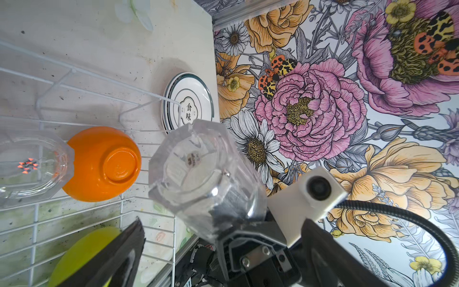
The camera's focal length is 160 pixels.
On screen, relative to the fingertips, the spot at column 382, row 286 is lower.
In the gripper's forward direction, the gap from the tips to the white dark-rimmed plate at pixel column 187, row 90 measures 393 mm.
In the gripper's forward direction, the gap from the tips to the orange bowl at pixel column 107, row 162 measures 136 mm.
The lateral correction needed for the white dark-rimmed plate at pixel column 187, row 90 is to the left.
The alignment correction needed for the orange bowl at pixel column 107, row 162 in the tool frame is 167 mm left and 48 mm down.
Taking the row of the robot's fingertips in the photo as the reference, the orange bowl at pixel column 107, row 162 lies above it.
